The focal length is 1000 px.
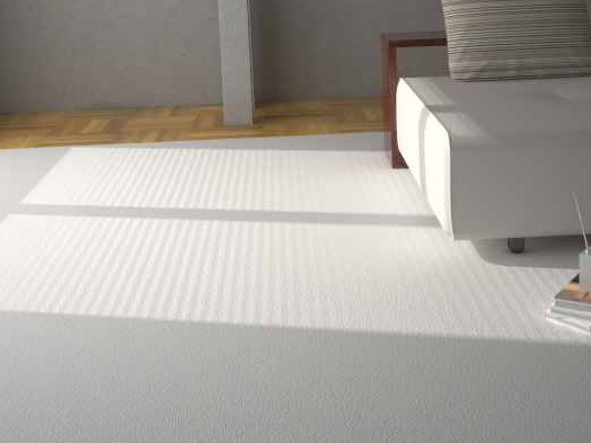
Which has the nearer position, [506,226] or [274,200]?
[506,226]

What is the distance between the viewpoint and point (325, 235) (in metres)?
4.46

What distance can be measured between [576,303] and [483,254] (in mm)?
803

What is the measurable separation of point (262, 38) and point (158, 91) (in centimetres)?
92

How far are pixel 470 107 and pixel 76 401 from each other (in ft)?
7.32

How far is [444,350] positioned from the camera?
10.7 feet

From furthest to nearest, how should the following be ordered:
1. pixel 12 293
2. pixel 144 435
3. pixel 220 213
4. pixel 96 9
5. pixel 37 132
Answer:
pixel 96 9
pixel 37 132
pixel 220 213
pixel 12 293
pixel 144 435

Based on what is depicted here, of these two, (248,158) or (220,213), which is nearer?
(220,213)

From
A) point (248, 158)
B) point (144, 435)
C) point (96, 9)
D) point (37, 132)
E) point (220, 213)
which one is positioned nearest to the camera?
point (144, 435)

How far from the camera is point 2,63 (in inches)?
304

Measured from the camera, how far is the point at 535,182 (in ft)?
12.9

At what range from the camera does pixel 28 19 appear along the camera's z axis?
7.62m

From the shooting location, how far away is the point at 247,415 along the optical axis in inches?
115

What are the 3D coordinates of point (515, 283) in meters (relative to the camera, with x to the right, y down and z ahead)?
(0.82, 0.23, 3.79)

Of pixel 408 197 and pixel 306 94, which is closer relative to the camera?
pixel 408 197

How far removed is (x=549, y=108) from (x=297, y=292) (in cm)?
143

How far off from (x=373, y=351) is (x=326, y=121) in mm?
3838

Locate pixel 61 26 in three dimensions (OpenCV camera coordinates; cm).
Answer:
(-183, -151, 764)

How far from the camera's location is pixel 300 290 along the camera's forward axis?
3.82 m

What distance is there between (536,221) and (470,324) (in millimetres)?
728

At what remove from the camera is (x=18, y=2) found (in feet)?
24.9

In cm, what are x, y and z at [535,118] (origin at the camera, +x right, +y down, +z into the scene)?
(99, -42, 412)

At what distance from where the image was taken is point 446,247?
4222 millimetres
